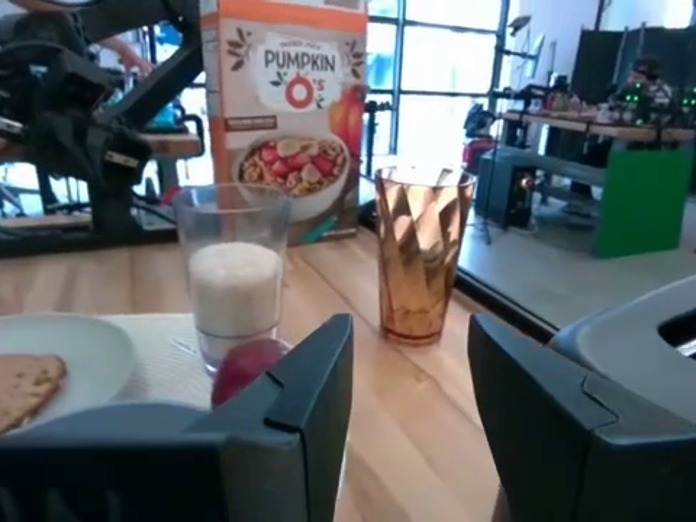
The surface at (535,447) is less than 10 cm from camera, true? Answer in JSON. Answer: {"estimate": true}
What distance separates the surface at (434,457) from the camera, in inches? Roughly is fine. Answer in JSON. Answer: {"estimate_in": 12}
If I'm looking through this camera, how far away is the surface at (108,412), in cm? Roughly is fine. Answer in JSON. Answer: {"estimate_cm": 25}
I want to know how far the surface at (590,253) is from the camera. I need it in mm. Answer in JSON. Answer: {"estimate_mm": 2844}
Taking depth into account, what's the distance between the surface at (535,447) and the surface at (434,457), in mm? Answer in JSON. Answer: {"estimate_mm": 257}
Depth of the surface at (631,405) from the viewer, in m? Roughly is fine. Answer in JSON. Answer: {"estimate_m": 0.06}
